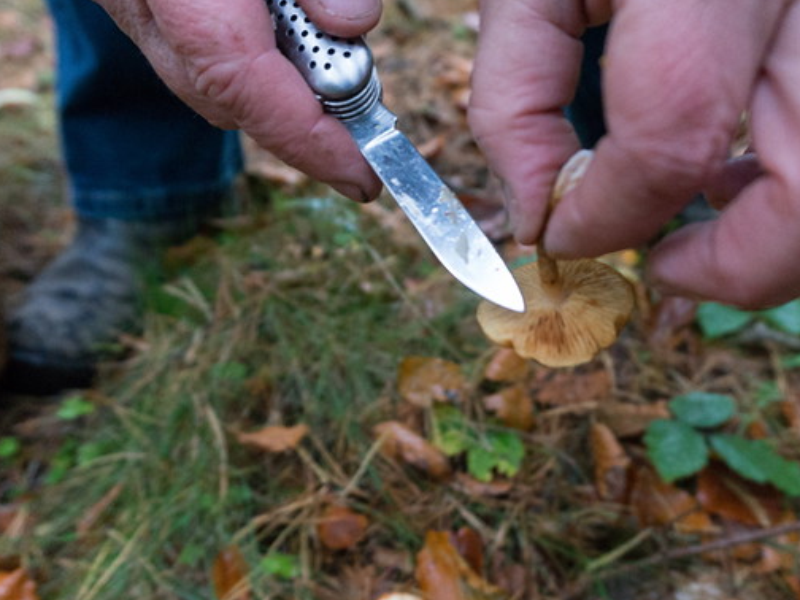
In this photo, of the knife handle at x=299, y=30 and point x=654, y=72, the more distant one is the knife handle at x=299, y=30.
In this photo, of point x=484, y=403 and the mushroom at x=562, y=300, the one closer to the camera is the mushroom at x=562, y=300.
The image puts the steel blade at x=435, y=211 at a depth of 9 inches.
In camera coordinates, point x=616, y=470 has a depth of 12 inches.
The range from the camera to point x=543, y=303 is 9 inches.
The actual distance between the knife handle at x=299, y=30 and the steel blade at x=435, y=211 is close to 2 inches.
